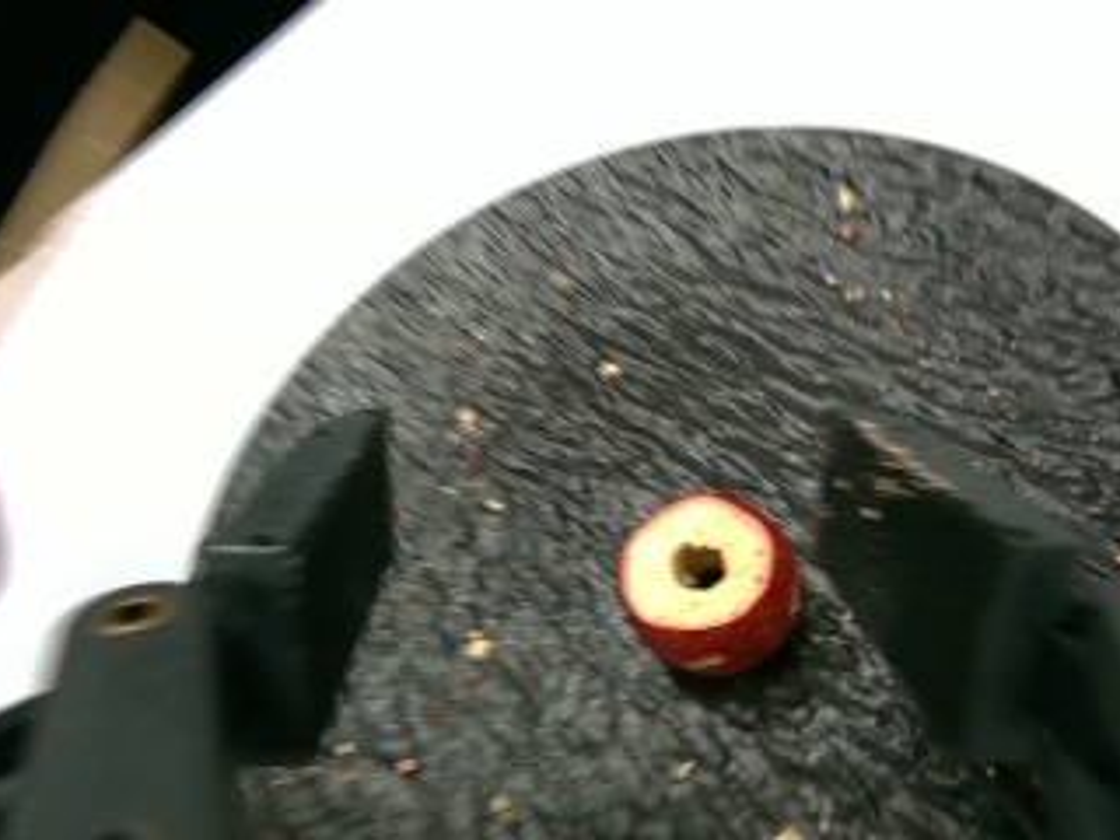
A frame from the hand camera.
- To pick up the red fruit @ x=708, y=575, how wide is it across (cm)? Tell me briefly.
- Around 3 cm, I'd say.
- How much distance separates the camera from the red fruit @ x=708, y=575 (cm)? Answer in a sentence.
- I'd estimate 13 cm.
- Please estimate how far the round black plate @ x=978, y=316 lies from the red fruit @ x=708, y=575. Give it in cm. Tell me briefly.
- 8 cm
